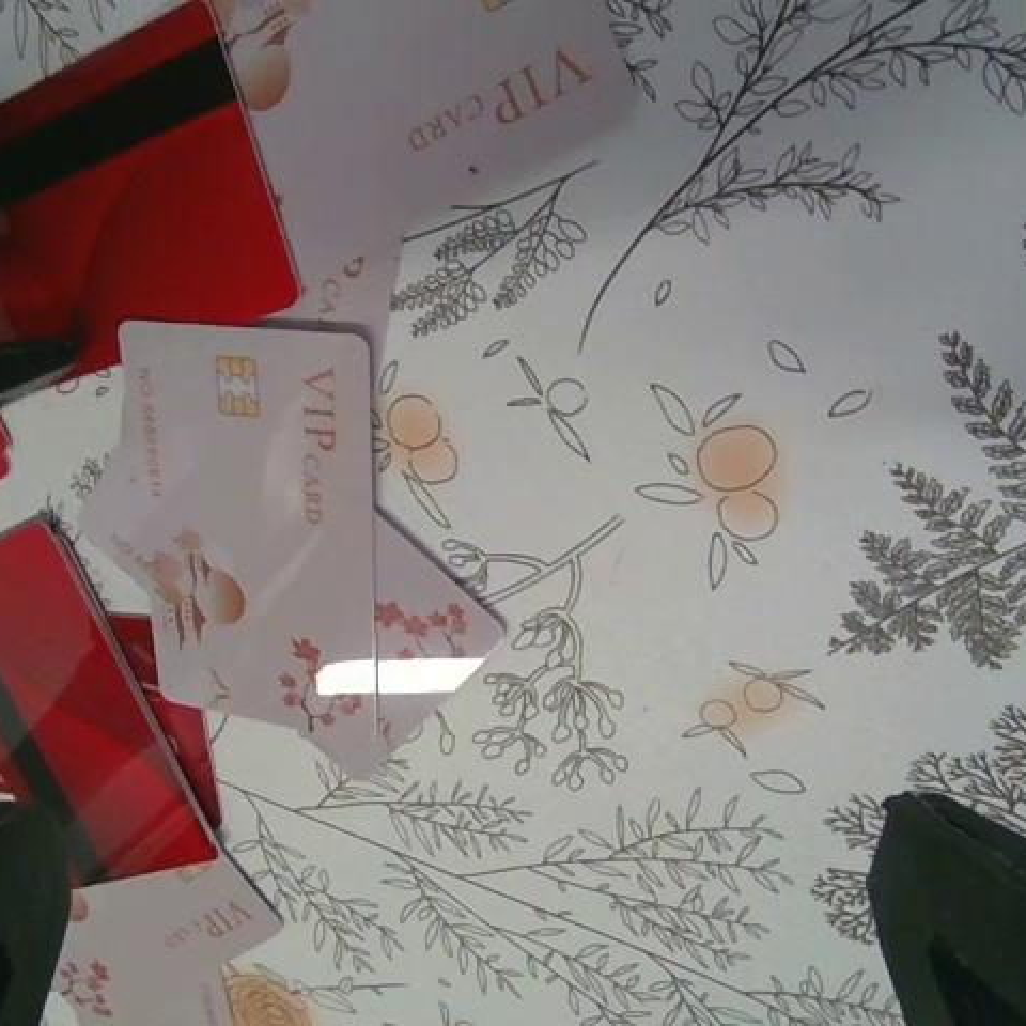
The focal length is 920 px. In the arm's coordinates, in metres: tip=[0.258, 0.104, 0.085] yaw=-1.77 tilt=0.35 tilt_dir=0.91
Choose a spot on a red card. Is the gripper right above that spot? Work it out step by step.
Red card: pixel (86, 201)
Spot straight below the gripper: (618, 590)
Gap right in the image ≈ -0.105 m
Gap up in the image ≈ 0.070 m
Image right, in the arm's axes = (cos(yaw), sin(yaw)) = (cos(-1.77), sin(-1.77)) = (-0.198, -0.980)
Image up, in the arm's axes = (-sin(yaw), cos(yaw)) = (0.980, -0.198)
Move = gap right · image right + gap up · image up = -0.105 · (-0.198, -0.980) + 0.070 · (0.980, -0.198) = (0.089, 0.089) m
New position = tip + move = (0.258, 0.104) + (0.089, 0.089) = (0.347, 0.193) m
Length of the move = √(0.089² + 0.089²) = 0.126 m
Lined up (within 0.02 m)? 0.126 ≥ 0.02, so no
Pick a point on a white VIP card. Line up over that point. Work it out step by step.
White VIP card: pixel (238, 529)
Spot straight below the gripper: (618, 590)
Gap right in the image ≈ -0.078 m
Gap up in the image ≈ 0.006 m
Image right, in the arm's axes = (cos(yaw), sin(yaw)) = (cos(-1.77), sin(-1.77)) = (-0.198, -0.980)
Image up, in the arm's axes = (-sin(yaw), cos(yaw)) = (0.980, -0.198)
Move = gap right · image right + gap up · image up = -0.078 · (-0.198, -0.980) + 0.006 · (0.980, -0.198) = (0.021, 0.075) m
New position = tip + move = (0.258, 0.104) + (0.021, 0.075) = (0.279, 0.179) m
Length of the move = √(0.021² + 0.075²) = 0.078 m
Lined up to begin with (within 0.02 m)? 0.078 ≥ 0.02, so no
